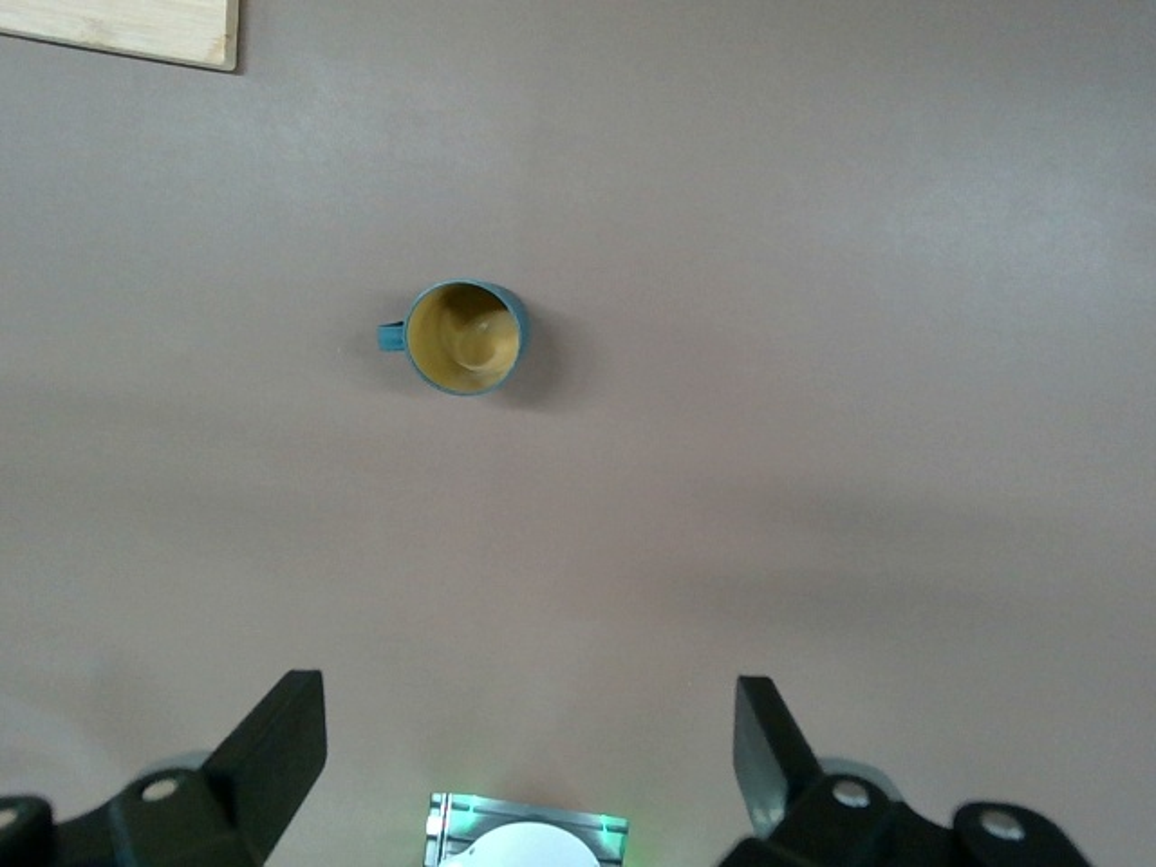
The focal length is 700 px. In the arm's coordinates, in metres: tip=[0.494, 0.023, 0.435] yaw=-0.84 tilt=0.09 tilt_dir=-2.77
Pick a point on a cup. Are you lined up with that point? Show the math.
Cup: at (463, 335)
Where the gripper would land: (580, 405)
Gap right in the picture ≈ -0.096 m
Gap up in the picture ≈ 0.059 m
Picture right, in the arm's axes = (cos(yaw), sin(yaw)) = (cos(-0.84), sin(-0.84)) = (0.667, -0.745)
Picture up, in the arm's axes = (-sin(yaw), cos(yaw)) = (0.745, 0.667)
Move = gap right × picture right + gap up × picture up = -0.096 × (0.667, -0.745) + 0.059 × (0.745, 0.667) = (-0.020, 0.111) m
Goal = tip + move = (0.494, 0.023) + (-0.020, 0.111) = (0.474, 0.134) m
Distance to move = √((-0.020)² + 0.111²) = 0.113 m
Lined up (within 0.02 m)? 0.113 ≥ 0.02, so no
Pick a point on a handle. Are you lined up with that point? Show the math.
Handle: at (391, 335)
Where the gripper would land: (580, 405)
Gap right in the picture ≈ -0.135 m
Gap up in the picture ≈ 0.063 m
Picture right, in the arm's axes = (cos(yaw), sin(yaw)) = (cos(-0.84), sin(-0.84)) = (0.667, -0.745)
Picture up, in the arm's axes = (-sin(yaw), cos(yaw)) = (0.745, 0.667)
Move = gap right × picture right + gap up × picture up = -0.135 × (0.667, -0.745) + 0.063 × (0.745, 0.667) = (-0.043, 0.143) m
Goal = tip + move = (0.494, 0.023) + (-0.043, 0.143) = (0.451, 0.166) m
Distance to move = √((-0.043)² + 0.143²) = 0.149 m
Lined up (within 0.02 m)? 0.149 ≥ 0.02, so no
